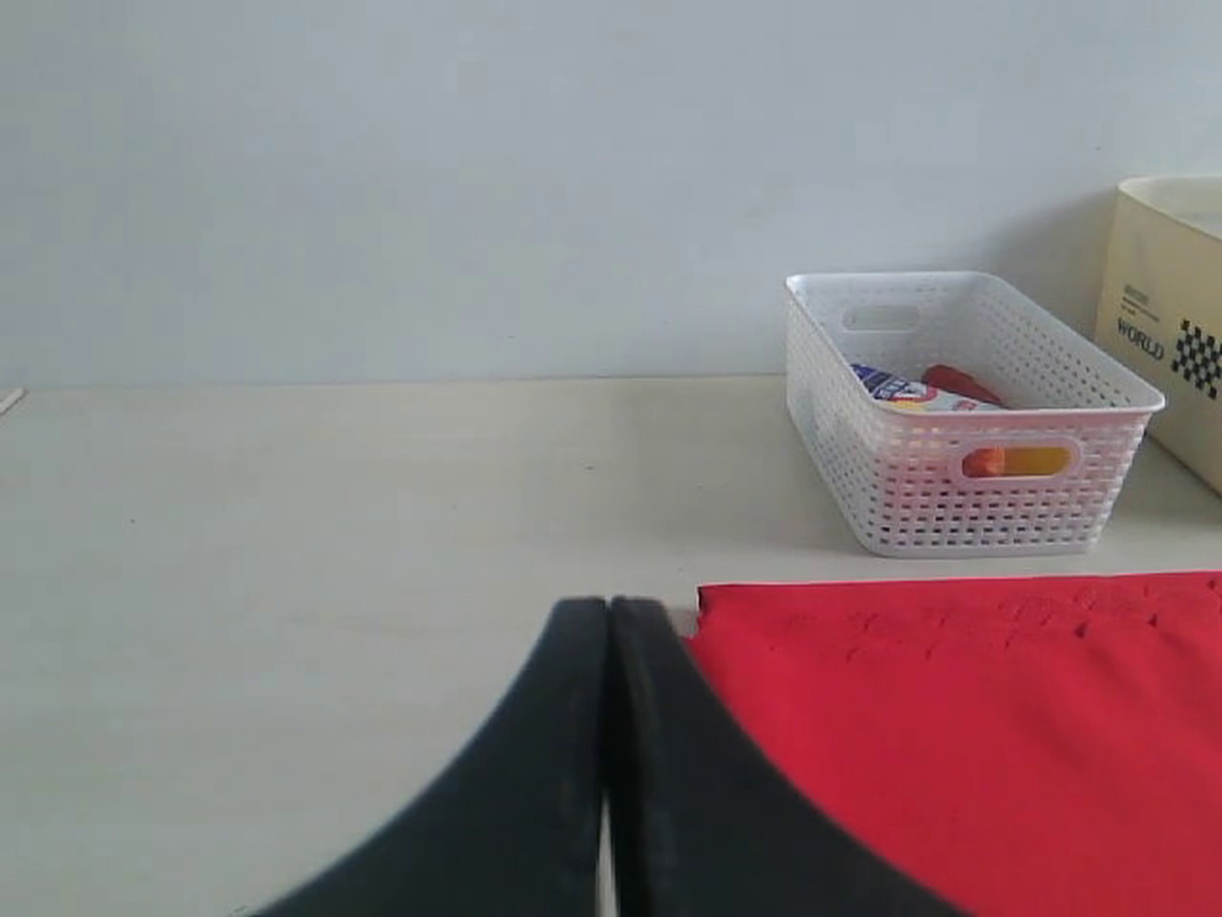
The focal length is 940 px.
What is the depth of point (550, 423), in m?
0.62
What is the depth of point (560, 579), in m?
0.47
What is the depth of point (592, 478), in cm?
55.7
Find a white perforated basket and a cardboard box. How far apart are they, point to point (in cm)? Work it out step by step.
White perforated basket: at (888, 459), depth ≈ 45.2 cm
Cardboard box: at (1159, 304), depth ≈ 57.6 cm
Gap across the image ≈ 21.8 cm
Depth gap = 57.6 - 45.2 = 12.4 cm
Straight-line distance = √(gap across the image² + depth gap²) = √(21.8² + 12.4²) = 25.1 cm
